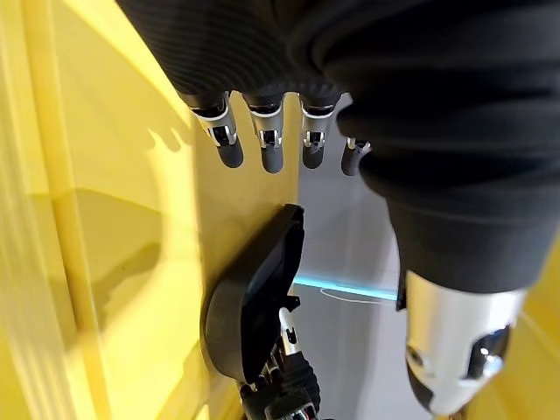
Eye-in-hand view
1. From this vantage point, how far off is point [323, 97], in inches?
4.9 in
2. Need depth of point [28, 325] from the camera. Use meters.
0.162 m
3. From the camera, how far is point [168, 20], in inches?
2.7 in
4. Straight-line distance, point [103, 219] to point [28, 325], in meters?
0.075 m
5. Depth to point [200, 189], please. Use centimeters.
26.5 cm
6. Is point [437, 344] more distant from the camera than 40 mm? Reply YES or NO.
YES
